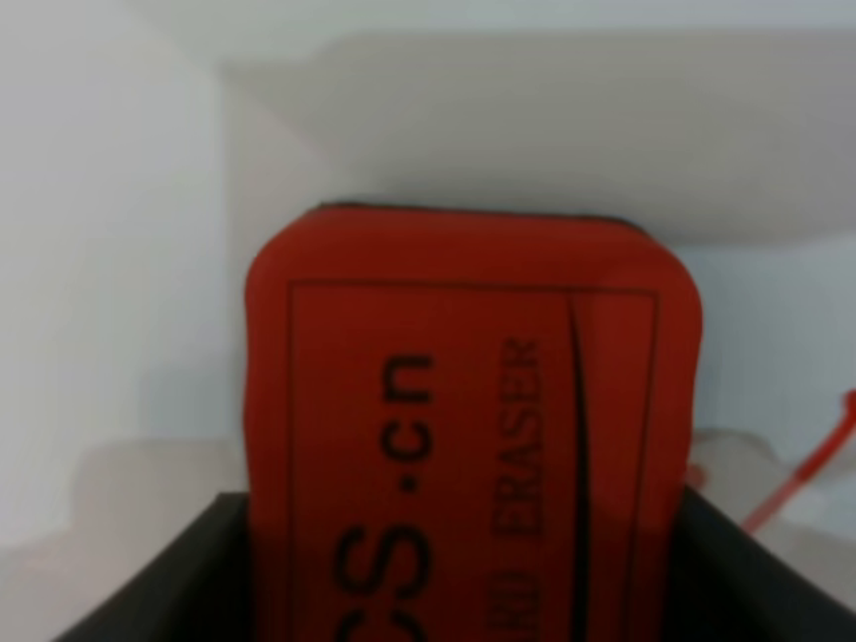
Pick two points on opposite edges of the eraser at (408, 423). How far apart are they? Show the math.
Actual size ≈ 6.2 cm
Opposite edges: (244, 423), (690, 423)
Apparent size = 690 − 244 = 446 px
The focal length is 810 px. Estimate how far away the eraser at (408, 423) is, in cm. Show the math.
Depth = focal length × actual size / apparent size = 810 × 6.2 / 446 = 11.3 cm
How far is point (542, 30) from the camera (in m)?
0.129
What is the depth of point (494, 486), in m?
0.114
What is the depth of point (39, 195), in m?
0.136
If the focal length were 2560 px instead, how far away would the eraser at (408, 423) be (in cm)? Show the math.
Depth = focal length × actual size / apparent size = 2560 × 6.2 / 446 = 35.6 cm
